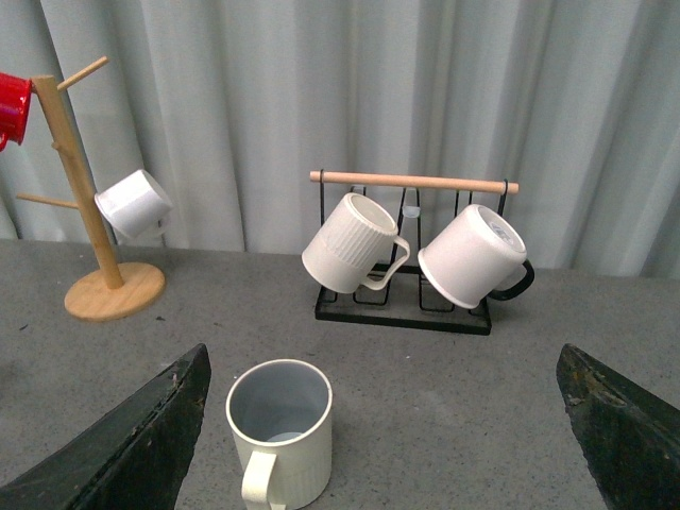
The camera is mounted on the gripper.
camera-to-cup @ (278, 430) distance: 40.0 centimeters
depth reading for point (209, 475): 37.1 centimeters
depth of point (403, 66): 54.6 centimeters
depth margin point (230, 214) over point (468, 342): 15.7 centimeters
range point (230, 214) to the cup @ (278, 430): 37.9 centimeters
